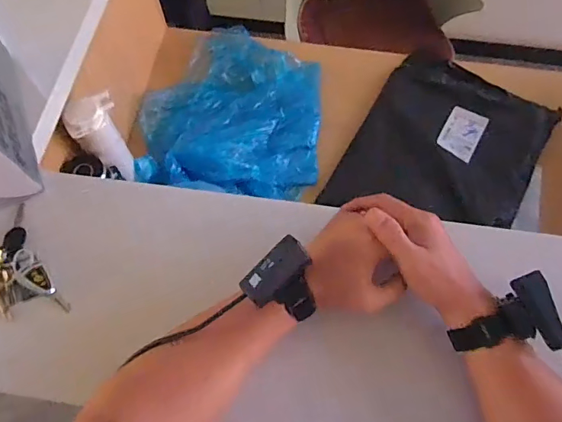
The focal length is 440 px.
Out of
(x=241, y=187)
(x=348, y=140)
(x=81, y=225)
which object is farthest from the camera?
(x=348, y=140)

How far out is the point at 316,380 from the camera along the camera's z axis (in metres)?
0.47

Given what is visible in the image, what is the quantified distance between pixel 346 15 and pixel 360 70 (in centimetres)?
57.1

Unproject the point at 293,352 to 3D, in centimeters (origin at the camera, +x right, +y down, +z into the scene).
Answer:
(1.3, 15.2, 48.1)

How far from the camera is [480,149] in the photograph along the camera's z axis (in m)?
0.92

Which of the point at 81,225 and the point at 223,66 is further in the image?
the point at 223,66

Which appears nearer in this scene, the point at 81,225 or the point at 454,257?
the point at 454,257

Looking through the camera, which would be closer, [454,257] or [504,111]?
[454,257]

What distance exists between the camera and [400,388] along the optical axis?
472 mm

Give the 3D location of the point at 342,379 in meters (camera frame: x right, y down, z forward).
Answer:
(0.065, 0.180, 0.476)

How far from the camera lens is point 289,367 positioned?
0.47 m

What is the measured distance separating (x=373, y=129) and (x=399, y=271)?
586mm

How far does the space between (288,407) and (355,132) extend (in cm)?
66.0

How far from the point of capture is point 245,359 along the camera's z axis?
0.47 m

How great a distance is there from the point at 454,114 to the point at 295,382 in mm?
716

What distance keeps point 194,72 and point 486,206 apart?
67.1cm

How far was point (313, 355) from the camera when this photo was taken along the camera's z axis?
482 mm

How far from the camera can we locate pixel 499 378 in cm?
42.0

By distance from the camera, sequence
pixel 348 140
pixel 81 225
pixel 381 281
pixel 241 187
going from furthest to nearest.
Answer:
pixel 348 140 > pixel 241 187 > pixel 81 225 > pixel 381 281

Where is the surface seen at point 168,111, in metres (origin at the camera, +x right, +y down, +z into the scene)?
(-0.240, -0.213, 0.943)

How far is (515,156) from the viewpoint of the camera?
919 mm

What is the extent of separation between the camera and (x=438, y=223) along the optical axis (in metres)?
0.46

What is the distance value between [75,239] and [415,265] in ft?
1.27
